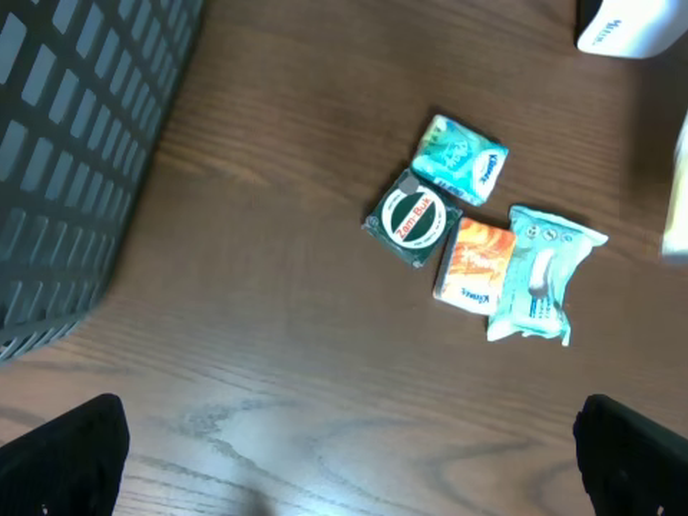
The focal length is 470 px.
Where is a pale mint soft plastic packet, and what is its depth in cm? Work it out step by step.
Location: (555, 242)
Opposite edges: (537, 334), (560, 216)
Apparent size = √((560 − 537)² + (334 − 216)²) = 120 px
Real size ≈ 10.7 cm
Depth = focal length × real size ÷ apparent size = 470 × 10.7 ÷ 120 = 41.9 cm
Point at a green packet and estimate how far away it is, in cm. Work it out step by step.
Location: (412, 220)
Opposite edges: (383, 196), (442, 242)
Apparent size = √((442 − 383)² + (242 − 196)²) = 75 px
Real size ≈ 6.5 cm
Depth = focal length × real size ÷ apparent size = 470 × 6.5 ÷ 75 = 40.7 cm
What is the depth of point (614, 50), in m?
0.446
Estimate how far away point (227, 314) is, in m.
0.409
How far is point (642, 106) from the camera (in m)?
0.455
